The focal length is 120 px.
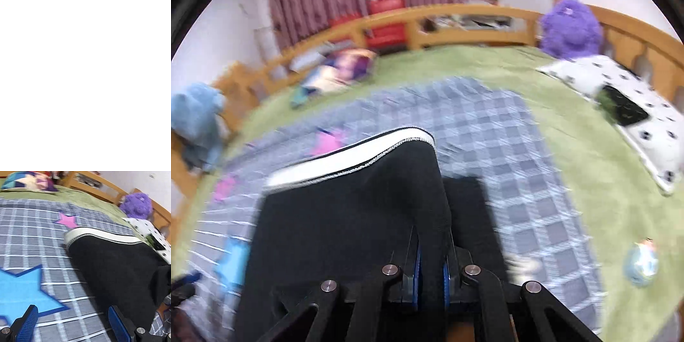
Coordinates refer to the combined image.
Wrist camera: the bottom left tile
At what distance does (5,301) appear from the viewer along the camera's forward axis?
0.488 feet

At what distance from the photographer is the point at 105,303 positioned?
20.6 cm

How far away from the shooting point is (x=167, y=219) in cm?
103.2

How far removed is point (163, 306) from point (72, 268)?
39.0cm

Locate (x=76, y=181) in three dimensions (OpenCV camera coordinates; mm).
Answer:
(-70, -739, 986)

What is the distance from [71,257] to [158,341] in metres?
0.267

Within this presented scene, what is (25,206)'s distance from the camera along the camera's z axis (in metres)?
0.371

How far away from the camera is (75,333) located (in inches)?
6.58

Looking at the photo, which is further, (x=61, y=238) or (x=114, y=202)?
(x=114, y=202)

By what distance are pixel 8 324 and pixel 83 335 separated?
12.7 centimetres

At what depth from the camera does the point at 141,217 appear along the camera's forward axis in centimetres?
118.0

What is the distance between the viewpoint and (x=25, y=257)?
23.6 cm

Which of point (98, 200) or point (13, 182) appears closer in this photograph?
point (13, 182)

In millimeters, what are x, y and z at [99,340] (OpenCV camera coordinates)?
(30, 150, 174)

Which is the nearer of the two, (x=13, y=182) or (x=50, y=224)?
(x=50, y=224)

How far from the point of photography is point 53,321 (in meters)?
0.166

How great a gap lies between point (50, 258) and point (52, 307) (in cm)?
12.1
